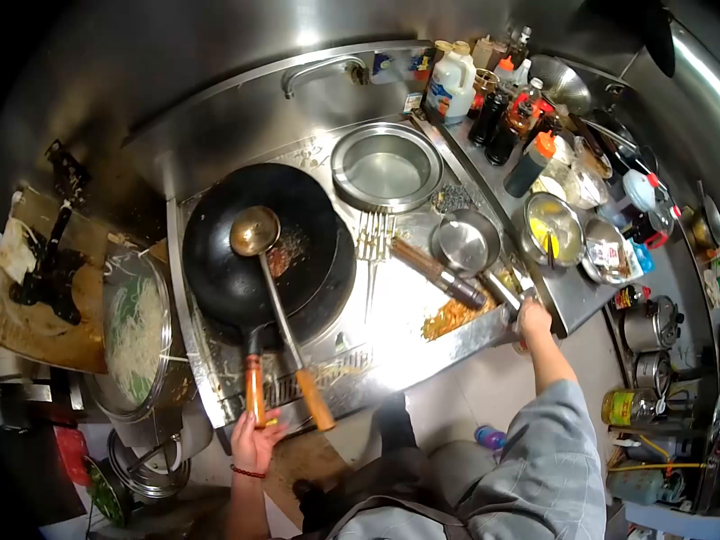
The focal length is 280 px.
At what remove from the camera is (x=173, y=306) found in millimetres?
632

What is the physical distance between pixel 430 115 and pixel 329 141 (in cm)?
35.3

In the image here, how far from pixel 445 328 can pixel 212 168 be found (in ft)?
2.872

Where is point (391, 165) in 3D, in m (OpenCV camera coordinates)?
(0.090, -0.316, 0.793)

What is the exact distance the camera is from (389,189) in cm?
85.7

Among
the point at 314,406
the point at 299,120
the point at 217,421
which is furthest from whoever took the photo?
the point at 299,120

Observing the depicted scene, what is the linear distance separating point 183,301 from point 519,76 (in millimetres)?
1283

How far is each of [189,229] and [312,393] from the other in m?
0.464

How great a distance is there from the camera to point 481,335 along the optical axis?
23.03 inches

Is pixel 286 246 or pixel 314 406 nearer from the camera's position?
pixel 314 406

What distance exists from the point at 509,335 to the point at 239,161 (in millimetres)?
953

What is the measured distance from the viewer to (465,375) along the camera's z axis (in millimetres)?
1362

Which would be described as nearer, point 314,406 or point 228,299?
point 314,406

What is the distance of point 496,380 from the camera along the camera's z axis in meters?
1.378

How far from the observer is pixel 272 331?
56.1 cm

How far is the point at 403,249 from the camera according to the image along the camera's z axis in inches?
25.91

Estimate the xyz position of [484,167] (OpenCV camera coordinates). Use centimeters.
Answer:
(35.6, -30.5, 71.6)

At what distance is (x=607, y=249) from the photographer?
0.565 m

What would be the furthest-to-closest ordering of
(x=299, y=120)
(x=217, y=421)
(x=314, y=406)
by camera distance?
(x=299, y=120) > (x=217, y=421) > (x=314, y=406)

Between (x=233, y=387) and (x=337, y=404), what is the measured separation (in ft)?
0.903

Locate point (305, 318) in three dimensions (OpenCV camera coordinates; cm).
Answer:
(-11.6, 10.0, 57.1)

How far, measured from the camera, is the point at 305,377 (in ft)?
1.425

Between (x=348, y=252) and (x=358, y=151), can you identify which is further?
(x=358, y=151)
